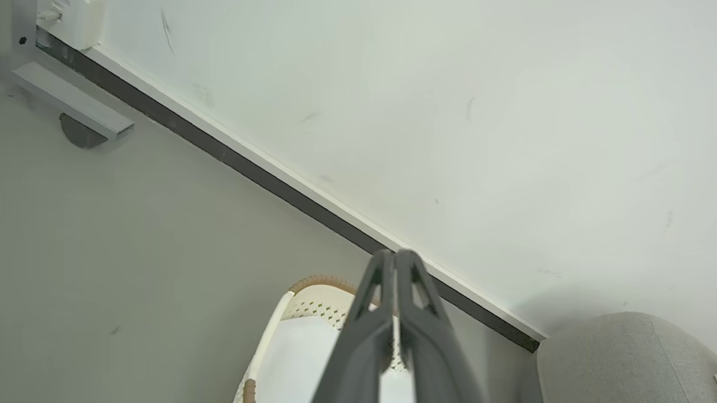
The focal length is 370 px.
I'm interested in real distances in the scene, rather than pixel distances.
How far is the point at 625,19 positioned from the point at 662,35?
0.193 ft

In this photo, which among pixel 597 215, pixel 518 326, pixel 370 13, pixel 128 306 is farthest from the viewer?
pixel 518 326

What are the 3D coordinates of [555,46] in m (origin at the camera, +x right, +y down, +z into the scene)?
(0.286, -0.225, 0.526)

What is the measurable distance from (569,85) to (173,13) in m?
0.633

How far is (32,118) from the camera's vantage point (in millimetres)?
600

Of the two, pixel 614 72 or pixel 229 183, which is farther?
pixel 229 183

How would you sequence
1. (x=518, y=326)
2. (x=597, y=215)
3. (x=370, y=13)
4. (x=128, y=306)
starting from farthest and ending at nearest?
(x=518, y=326) → (x=597, y=215) → (x=370, y=13) → (x=128, y=306)

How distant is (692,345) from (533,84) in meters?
0.509

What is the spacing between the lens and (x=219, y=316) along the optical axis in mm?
541

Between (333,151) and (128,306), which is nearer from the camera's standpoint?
(128,306)

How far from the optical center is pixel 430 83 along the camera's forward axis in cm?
59.4

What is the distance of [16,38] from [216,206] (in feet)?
1.141

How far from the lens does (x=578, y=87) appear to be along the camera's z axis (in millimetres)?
547

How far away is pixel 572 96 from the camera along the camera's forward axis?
0.556m

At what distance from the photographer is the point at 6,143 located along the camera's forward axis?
55.1cm

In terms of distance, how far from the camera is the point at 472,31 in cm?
54.2

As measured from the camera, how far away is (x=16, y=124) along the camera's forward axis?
57.9cm

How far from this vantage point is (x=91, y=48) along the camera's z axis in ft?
2.192

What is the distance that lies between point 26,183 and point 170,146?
228mm

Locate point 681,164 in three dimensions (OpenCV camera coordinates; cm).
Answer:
(53.6, -6.4, 56.8)

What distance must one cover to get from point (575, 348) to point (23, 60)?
1004 mm

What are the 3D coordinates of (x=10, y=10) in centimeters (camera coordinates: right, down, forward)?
(-44.9, -24.6, 50.1)

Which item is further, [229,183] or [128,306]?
[229,183]
